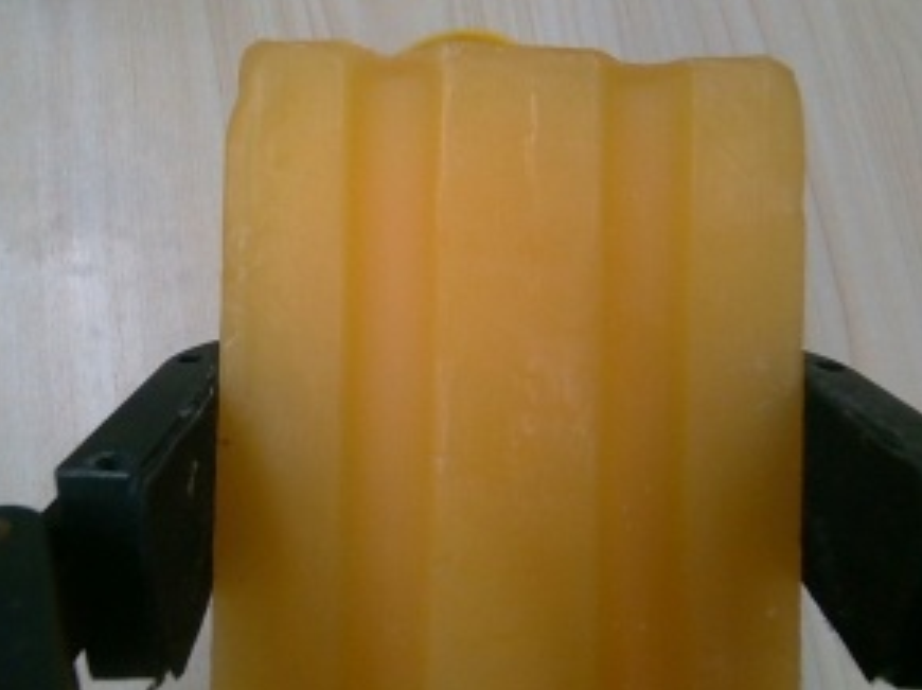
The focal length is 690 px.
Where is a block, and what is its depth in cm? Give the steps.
Location: (513, 341)
Edges: (221, 370), (799, 376)
Size in the image = √((799 - 221)² + (376 - 370)²) = 578 px
Real size ≈ 6.7 cm
Depth = focal length × real size / size in the image = 690 × 6.7 / 578 = 8.0 cm
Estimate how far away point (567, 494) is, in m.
0.077
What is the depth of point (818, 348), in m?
0.216
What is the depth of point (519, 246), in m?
0.078
